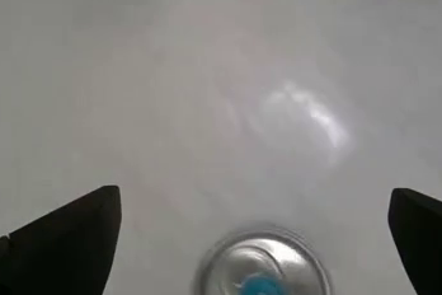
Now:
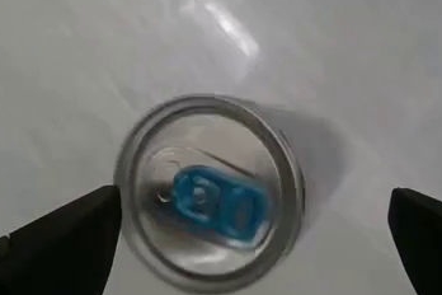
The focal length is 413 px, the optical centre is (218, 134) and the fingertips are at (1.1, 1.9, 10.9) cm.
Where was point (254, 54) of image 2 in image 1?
[342, 143]
